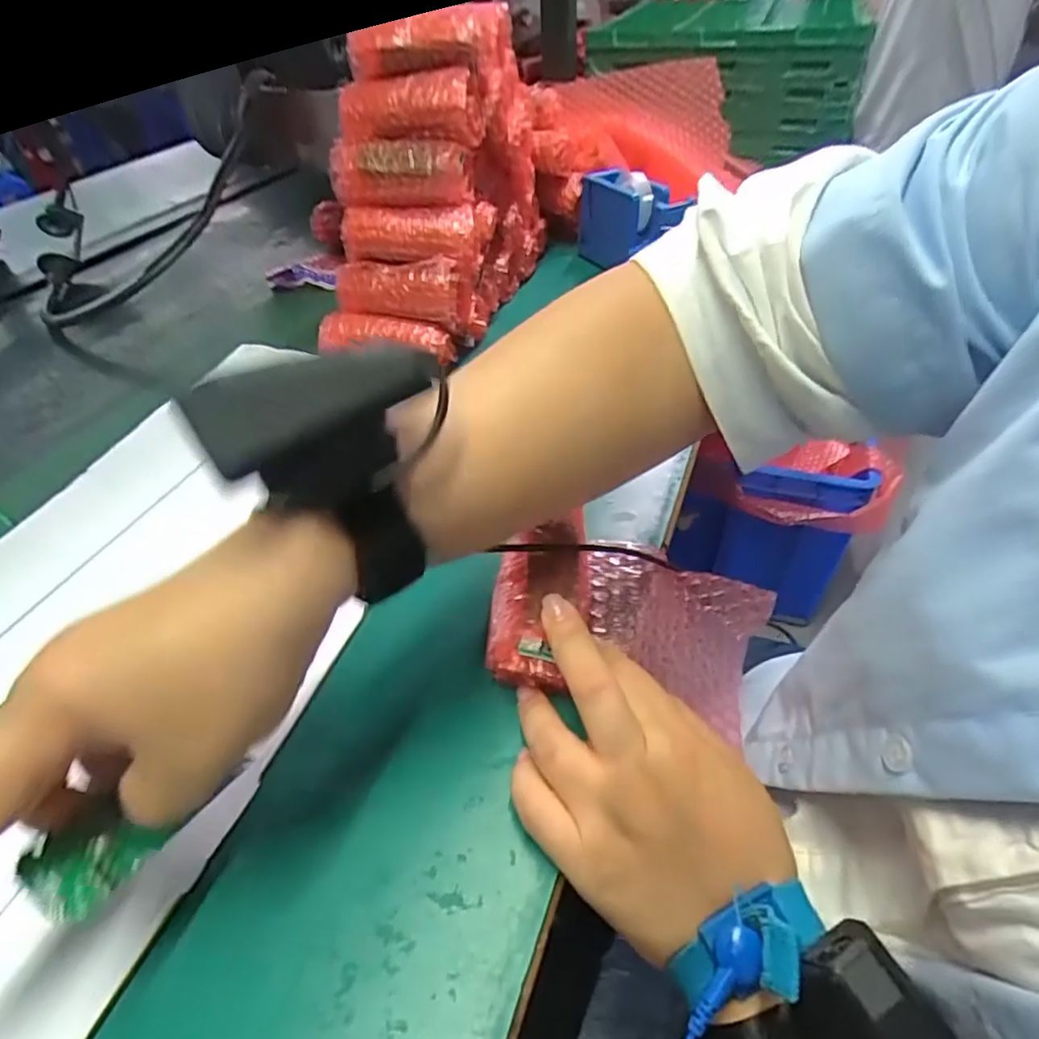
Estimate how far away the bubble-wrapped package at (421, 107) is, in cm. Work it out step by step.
Endpoints: (338, 108), (483, 108)
Actual size ≈ 11.1 cm
Apparent size = 483 − 338 = 145 px
Focal length ≈ 600 px
Depth = focal length × actual size ÷ apparent size = 600 × 11.1 ÷ 145 = 45.9 cm
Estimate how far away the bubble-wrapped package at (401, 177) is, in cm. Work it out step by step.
Endpoints: (329, 172), (473, 172)
Actual size ≈ 11.2 cm
Apparent size = 473 − 329 = 144 px
Depth = focal length × actual size ÷ apparent size = 600 × 11.2 ÷ 144 = 46.7 cm
